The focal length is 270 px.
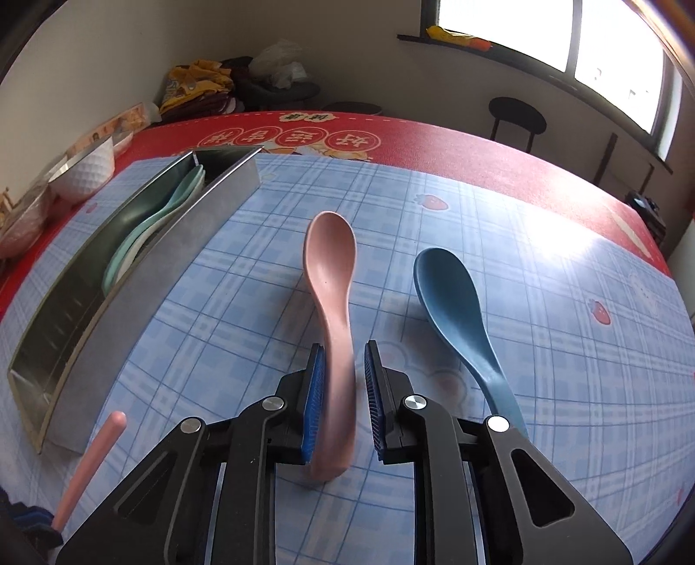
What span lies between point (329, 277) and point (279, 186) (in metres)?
0.14

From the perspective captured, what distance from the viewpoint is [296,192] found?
0.23 meters

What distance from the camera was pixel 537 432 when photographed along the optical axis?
0.328ft

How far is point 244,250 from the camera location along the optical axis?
18.2 cm

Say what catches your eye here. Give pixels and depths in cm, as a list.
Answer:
- pink spoon (330, 270): 14.5 cm
- blue spoon (452, 296): 14.0 cm

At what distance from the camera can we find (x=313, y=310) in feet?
0.50

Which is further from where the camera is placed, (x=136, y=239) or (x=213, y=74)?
(x=213, y=74)

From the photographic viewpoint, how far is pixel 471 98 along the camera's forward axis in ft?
2.55

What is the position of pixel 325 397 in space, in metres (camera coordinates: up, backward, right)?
(-0.043, -0.099, -0.006)

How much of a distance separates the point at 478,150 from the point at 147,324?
0.43 metres

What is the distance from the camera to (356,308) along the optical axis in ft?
0.50

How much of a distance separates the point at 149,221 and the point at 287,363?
0.17 metres

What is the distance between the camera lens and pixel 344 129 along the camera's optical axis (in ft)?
1.11

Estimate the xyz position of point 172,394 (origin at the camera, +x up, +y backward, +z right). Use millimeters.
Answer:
(-57, -116, -92)

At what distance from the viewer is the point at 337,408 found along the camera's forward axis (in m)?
0.10

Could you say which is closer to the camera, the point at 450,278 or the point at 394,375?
the point at 394,375

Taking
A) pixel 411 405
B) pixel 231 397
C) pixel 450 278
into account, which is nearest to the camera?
pixel 411 405

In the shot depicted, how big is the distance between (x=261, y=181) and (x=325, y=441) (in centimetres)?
23.5
